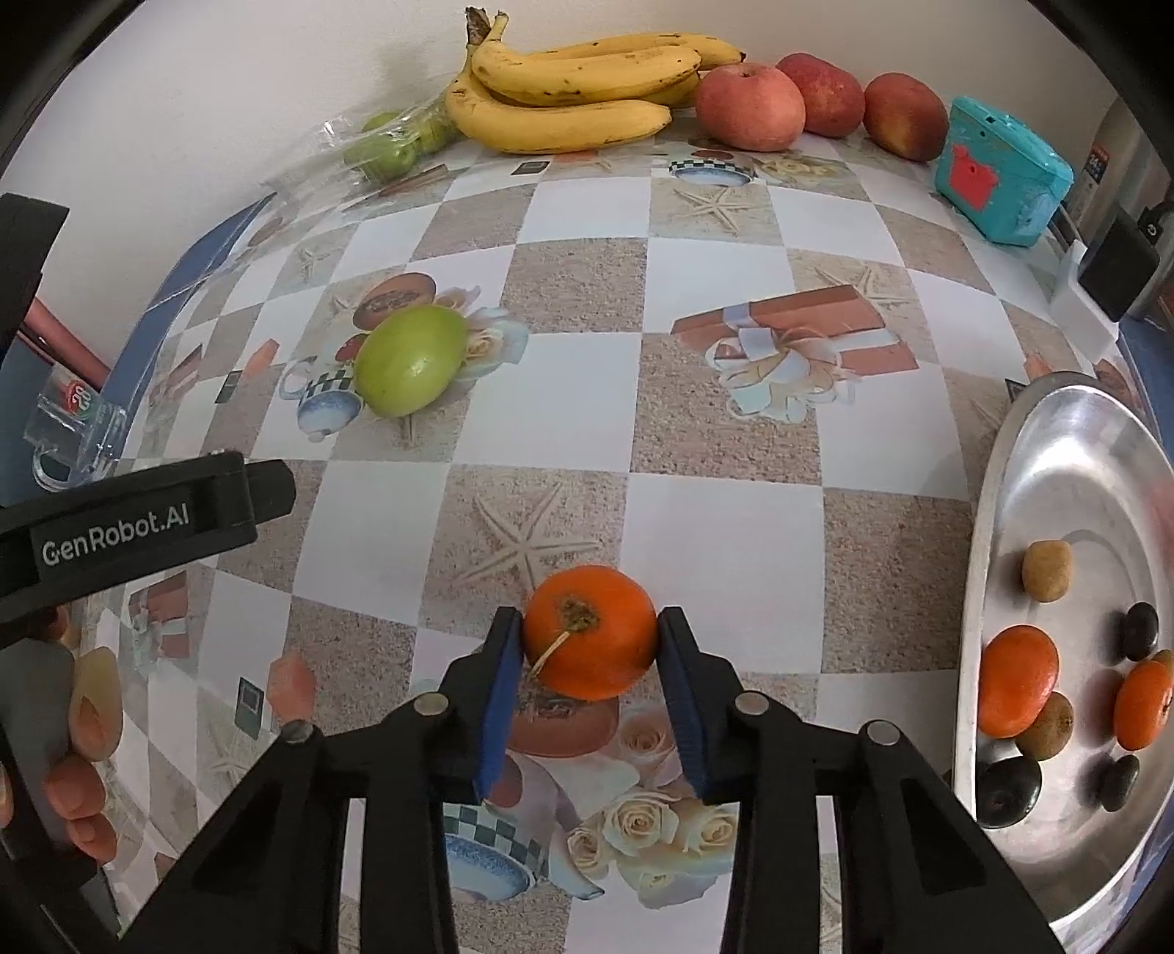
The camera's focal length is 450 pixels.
Can I get the width of the round orange near (605, 610) in m? A rough figure will do.
0.03
From the green fruit near (409, 359), how far is the round orange near (605, 610) in m? A rough figure will do.
0.11
